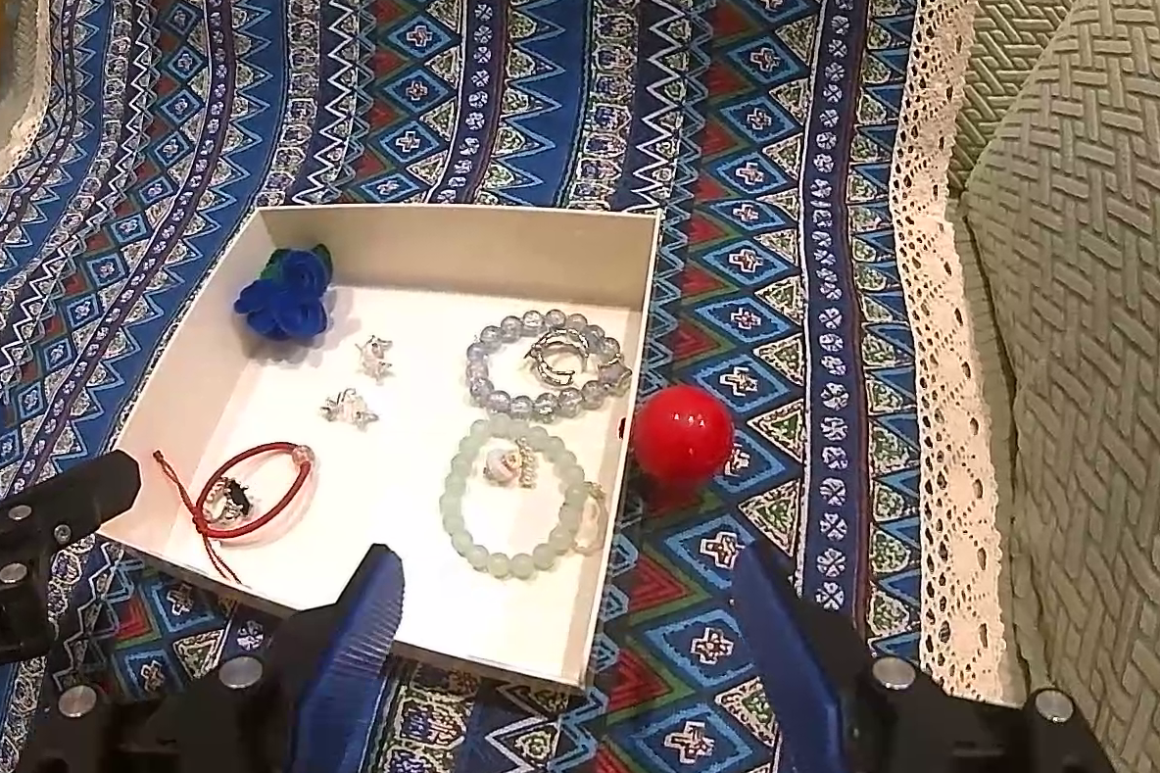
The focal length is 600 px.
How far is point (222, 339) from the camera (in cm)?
25.3
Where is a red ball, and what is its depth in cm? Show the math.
Position in the image: (680, 437)
Edges: (645, 473), (719, 399)
Span in pixels = √((719 − 645)² + (473 − 399)²) = 105 px
True span ≈ 3.3 cm
Distance = focal length × true span / span in pixels = 600 × 3.3 / 105 = 18.9 cm
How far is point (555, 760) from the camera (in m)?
0.172
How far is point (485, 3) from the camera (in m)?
0.298
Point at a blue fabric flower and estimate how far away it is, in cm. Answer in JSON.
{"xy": [283, 304], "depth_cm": 25.2}
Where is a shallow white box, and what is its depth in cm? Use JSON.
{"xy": [419, 273], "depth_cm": 27.9}
